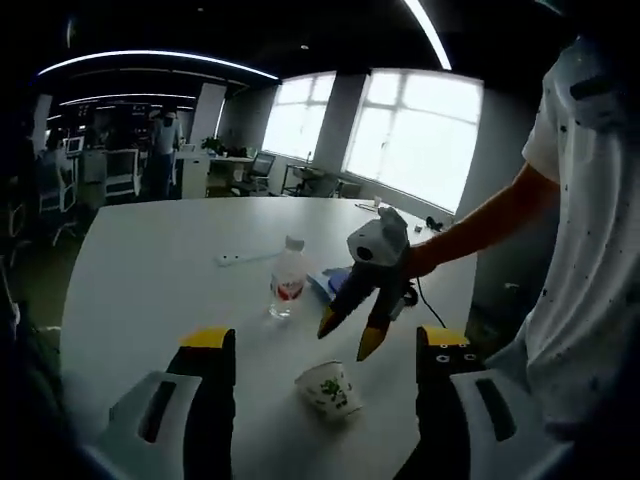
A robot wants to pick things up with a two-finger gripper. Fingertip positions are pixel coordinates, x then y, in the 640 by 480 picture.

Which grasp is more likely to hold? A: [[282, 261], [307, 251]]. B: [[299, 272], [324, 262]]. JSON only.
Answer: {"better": "A", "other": "misses"}

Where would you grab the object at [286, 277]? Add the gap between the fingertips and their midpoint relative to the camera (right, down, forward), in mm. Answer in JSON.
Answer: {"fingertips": [[272, 253], [312, 259]], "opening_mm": 68, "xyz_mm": [-55, 32, 342]}

